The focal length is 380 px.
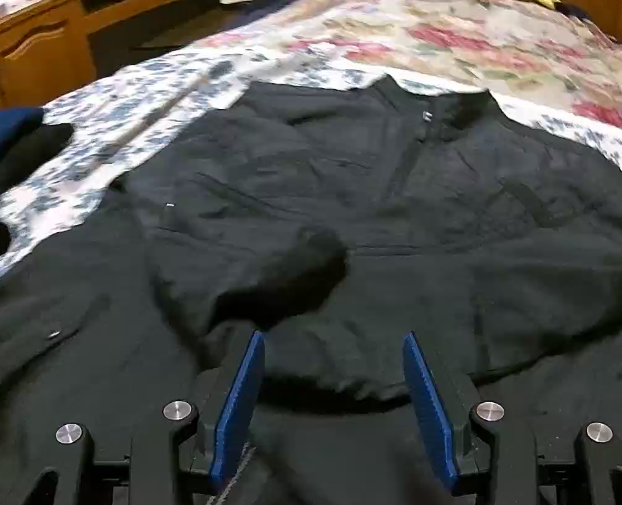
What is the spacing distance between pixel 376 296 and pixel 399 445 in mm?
89

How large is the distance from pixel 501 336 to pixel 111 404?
214mm

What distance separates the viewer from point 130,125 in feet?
1.485

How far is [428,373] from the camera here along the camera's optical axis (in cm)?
9.3

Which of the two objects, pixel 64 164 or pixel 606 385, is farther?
pixel 64 164

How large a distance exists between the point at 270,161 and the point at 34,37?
111.2 cm

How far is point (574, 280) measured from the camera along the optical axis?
0.205m

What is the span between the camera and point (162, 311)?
229mm

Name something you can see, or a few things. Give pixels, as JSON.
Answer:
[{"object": "wooden bench", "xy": [28, 26]}]

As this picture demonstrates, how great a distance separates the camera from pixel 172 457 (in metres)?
0.066

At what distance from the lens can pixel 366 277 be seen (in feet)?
0.786

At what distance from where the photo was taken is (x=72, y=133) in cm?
45.2

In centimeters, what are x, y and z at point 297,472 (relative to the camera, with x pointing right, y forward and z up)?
(-0.7, 16.2, -9.9)

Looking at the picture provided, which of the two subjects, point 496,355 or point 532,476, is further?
point 496,355

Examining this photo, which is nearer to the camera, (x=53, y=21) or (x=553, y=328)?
(x=553, y=328)

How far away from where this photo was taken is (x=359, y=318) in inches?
8.65

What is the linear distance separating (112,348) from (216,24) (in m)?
1.619

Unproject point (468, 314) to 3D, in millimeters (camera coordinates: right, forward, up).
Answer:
(89, 215, -36)
